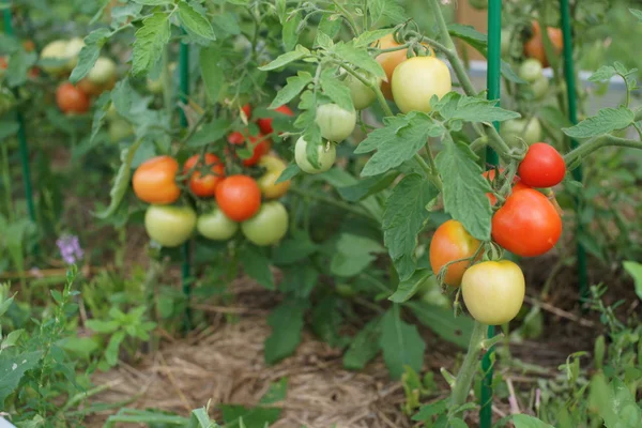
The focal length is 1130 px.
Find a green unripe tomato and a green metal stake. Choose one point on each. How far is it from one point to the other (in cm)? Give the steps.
Green unripe tomato: pixel (169, 224), depth ~ 140.5 cm
Green metal stake: pixel (183, 124), depth ~ 153.1 cm
Difference in the image plane ~ 13.4 cm
Depth difference = 153.1 - 140.5 = 12.6 cm
Distance = sqrt(difference in the image plane**2 + depth difference**2) = sqrt(13.4**2 + 12.6**2) = 18.4 cm
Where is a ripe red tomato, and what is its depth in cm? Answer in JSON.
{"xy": [526, 224], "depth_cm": 102.7}
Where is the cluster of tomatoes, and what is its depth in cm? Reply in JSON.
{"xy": [509, 232], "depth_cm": 103.8}
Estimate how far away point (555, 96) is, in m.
1.627
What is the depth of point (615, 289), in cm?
162.2
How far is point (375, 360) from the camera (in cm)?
155.6
